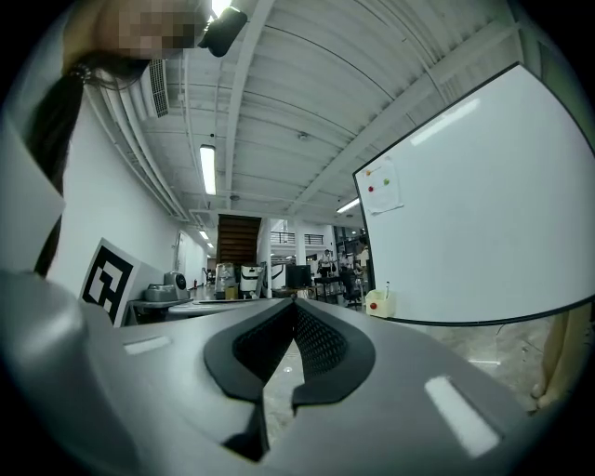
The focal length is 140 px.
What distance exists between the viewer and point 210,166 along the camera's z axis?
4.826 ft

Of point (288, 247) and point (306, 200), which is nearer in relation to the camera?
point (306, 200)

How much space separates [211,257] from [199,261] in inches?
16.74

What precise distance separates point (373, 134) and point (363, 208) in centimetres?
135.4

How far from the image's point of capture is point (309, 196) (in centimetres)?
277.6

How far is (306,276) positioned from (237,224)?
2.335 meters

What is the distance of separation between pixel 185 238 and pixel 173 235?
628 mm

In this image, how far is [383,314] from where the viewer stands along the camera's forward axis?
482mm

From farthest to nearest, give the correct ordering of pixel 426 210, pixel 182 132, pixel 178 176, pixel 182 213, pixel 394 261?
pixel 182 213 → pixel 178 176 → pixel 182 132 → pixel 394 261 → pixel 426 210

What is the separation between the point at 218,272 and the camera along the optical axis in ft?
10.961

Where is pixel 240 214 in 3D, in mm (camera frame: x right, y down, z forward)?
(-1401, -491, 3222)

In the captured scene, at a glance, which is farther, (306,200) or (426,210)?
(306,200)

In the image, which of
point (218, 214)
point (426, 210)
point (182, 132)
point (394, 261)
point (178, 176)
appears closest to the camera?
point (426, 210)

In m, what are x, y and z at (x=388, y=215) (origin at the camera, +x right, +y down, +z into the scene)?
(0.415, -0.090, 0.582)

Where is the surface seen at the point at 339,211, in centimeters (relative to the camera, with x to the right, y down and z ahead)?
(96.1, -53.7, 315.9)

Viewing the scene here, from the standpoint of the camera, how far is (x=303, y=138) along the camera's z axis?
154.8 cm

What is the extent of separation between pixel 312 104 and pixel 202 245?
4.746 m

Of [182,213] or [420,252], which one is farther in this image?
[182,213]

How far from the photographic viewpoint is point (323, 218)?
11.954 ft

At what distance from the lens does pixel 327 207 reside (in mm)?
3267

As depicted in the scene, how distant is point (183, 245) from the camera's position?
10.769 feet

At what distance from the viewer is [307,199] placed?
285.6 centimetres

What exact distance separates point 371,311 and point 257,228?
148.20 inches
